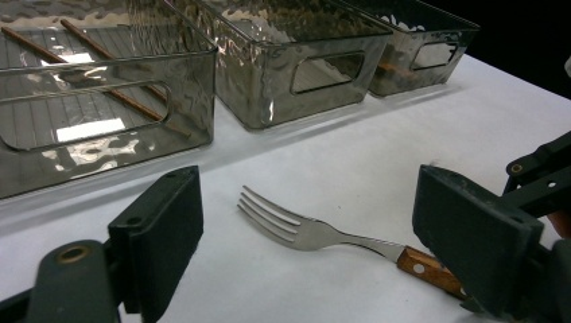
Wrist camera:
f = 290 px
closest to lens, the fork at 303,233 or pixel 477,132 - the fork at 303,233
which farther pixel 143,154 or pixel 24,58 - pixel 24,58
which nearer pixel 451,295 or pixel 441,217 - pixel 441,217
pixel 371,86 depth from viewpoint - 337 mm
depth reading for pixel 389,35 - 268 mm
